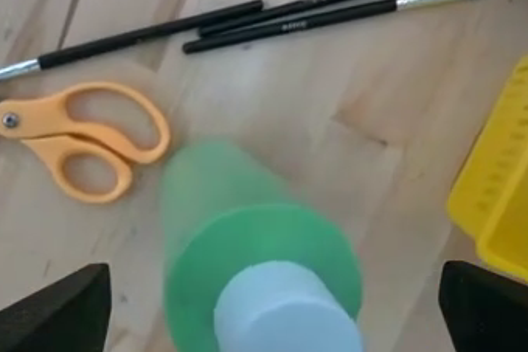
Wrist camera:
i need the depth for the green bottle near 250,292 3.9 inches
